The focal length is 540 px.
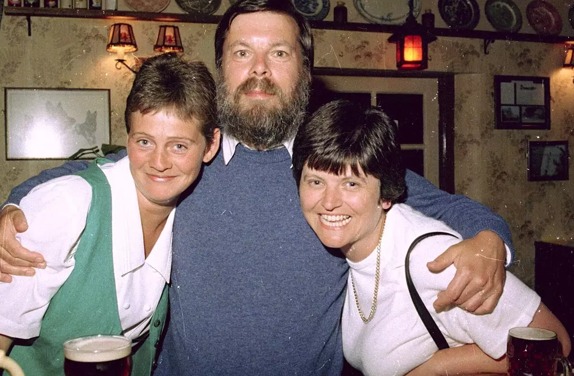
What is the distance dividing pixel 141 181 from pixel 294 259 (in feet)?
1.54

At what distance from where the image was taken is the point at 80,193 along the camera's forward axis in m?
1.25

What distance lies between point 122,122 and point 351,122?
320 centimetres

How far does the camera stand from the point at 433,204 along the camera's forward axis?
5.32ft

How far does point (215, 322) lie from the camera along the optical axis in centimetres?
146

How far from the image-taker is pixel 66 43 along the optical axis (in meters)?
4.05

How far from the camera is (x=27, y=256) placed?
1137 millimetres

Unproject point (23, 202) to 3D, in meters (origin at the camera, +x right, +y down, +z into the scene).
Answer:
(-0.61, 0.03, 1.22)

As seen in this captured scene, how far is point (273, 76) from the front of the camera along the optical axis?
5.51ft

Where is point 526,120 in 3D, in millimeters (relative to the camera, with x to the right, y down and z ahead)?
(2326, -659, 5387)

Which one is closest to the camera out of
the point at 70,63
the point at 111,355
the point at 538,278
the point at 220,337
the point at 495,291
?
the point at 111,355

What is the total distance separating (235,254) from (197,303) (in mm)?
168

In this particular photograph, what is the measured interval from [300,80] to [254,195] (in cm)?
42

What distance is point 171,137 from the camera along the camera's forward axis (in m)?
1.33

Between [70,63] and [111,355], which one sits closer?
[111,355]

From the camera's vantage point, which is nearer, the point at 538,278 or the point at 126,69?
the point at 126,69

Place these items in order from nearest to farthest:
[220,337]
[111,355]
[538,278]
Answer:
[111,355]
[220,337]
[538,278]

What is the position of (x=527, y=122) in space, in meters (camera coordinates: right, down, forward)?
(2.34, -0.64, 5.39)

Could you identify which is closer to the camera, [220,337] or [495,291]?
[495,291]

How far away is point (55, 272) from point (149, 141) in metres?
0.39

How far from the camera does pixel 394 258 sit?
1366mm

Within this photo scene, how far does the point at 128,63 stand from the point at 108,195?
3.12 m

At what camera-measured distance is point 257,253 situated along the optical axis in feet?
4.94
